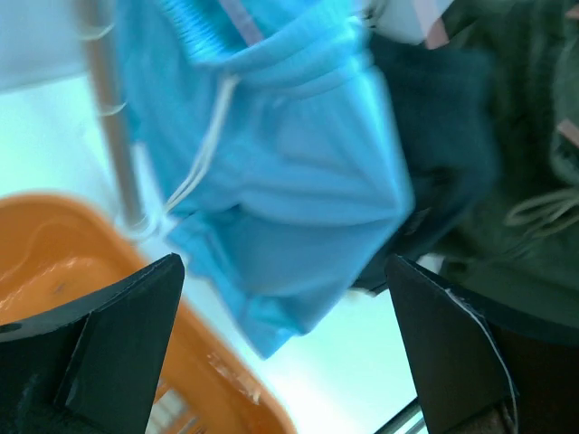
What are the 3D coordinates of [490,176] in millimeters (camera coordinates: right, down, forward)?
(132, -29, 231)

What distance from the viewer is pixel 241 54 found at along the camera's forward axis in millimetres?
237

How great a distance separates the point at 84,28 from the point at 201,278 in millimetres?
339

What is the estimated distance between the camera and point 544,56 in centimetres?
28.1

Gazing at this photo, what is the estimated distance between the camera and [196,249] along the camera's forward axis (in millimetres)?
493

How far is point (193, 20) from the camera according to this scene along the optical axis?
0.277m

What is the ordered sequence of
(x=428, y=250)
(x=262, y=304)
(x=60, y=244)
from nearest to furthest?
(x=428, y=250) → (x=60, y=244) → (x=262, y=304)

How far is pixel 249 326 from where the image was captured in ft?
1.551

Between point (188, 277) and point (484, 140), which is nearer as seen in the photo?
point (484, 140)

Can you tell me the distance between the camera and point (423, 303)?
11.2 cm

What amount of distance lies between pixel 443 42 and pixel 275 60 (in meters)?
0.203

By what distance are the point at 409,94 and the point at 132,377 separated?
0.215 meters

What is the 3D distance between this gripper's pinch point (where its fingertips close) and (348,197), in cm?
11.4

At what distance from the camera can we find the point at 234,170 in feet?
1.278

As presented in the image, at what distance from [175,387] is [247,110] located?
33.1 cm

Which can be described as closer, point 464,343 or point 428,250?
point 464,343

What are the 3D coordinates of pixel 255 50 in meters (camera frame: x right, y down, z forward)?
(-0.023, -0.110, 0.227)

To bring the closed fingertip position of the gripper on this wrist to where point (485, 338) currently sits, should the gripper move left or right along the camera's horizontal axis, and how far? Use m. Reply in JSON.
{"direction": "right", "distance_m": 0.045}

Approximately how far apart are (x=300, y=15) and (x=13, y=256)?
38.0cm

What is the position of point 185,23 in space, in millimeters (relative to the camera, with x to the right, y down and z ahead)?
(-83, -155, 276)

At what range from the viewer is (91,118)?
0.548 m

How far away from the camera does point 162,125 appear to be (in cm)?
47.0

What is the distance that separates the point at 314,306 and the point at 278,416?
13.6 cm

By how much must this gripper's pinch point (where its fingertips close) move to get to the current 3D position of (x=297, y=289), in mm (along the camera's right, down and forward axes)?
(9, 61, 260)

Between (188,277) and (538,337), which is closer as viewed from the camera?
(538,337)

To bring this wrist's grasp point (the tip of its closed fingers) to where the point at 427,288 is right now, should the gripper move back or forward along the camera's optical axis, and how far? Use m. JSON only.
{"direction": "back", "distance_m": 0.040}

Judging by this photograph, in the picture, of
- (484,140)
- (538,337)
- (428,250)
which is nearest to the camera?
(538,337)
